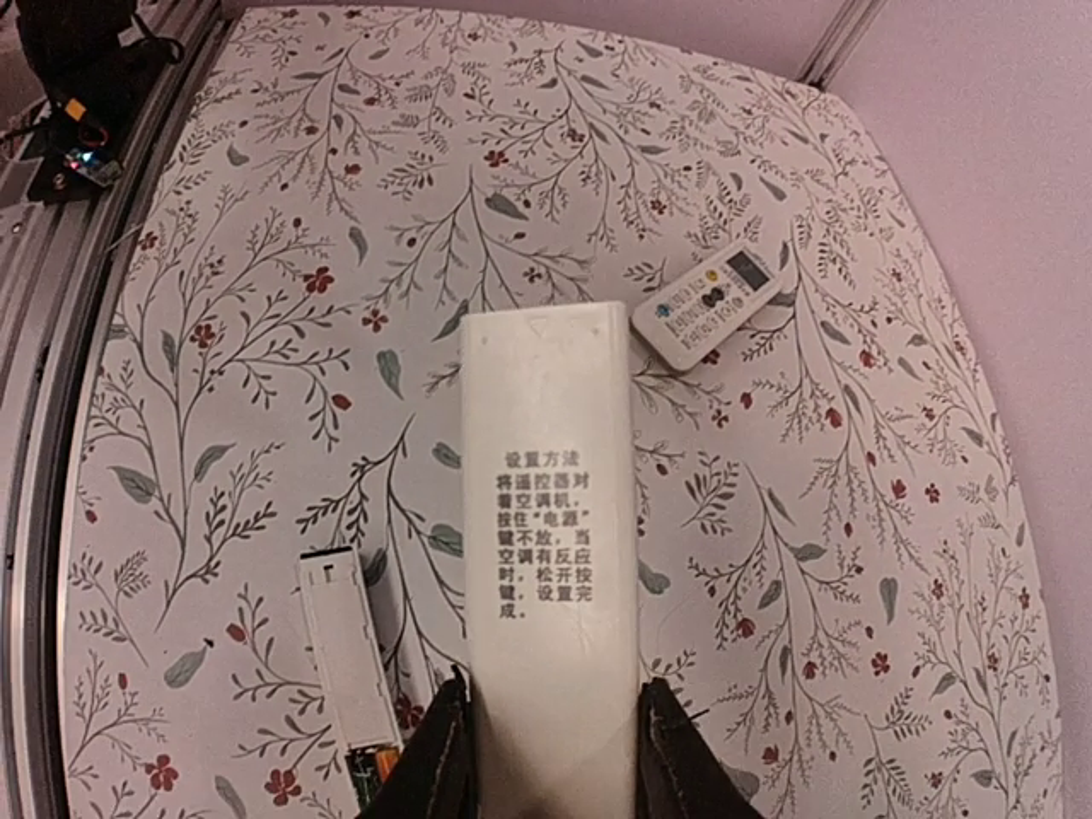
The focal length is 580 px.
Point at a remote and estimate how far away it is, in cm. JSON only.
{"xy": [719, 294], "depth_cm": 36.2}
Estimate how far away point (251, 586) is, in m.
0.25
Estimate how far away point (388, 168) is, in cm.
37.5
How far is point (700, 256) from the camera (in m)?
0.41
